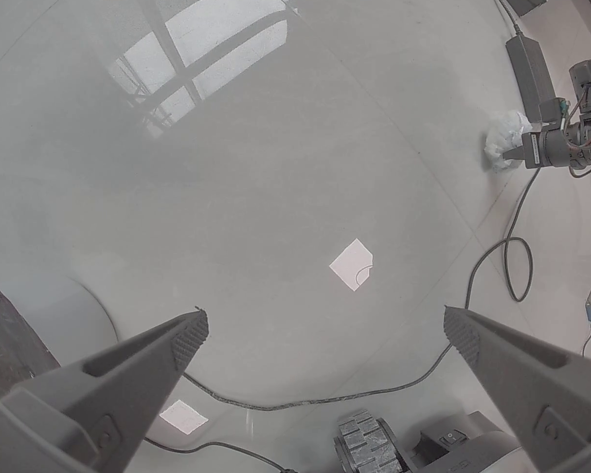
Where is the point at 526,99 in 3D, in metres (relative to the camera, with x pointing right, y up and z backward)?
(0.495, 0.277, -0.352)

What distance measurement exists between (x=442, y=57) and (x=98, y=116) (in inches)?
22.07

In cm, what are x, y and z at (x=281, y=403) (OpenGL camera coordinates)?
(-2.7, -25.8, -36.3)

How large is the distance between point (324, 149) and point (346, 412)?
1.385 feet

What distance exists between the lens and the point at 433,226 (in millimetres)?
362

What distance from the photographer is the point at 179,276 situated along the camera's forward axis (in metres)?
0.318

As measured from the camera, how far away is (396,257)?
35.8 cm

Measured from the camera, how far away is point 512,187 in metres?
0.382

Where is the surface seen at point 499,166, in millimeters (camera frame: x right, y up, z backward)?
(366, 114, -353)

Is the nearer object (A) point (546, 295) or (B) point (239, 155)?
(B) point (239, 155)

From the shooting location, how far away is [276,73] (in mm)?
298

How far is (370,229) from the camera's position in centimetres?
34.7

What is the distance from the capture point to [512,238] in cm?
39.3

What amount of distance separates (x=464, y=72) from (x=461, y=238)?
0.311 meters

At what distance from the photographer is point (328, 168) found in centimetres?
32.6

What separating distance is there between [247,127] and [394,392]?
1.586 ft

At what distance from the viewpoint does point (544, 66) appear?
1.030 ft

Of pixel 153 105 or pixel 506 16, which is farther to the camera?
pixel 506 16

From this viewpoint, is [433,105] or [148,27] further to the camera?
[433,105]

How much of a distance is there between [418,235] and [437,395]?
334 millimetres

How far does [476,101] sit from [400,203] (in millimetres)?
264
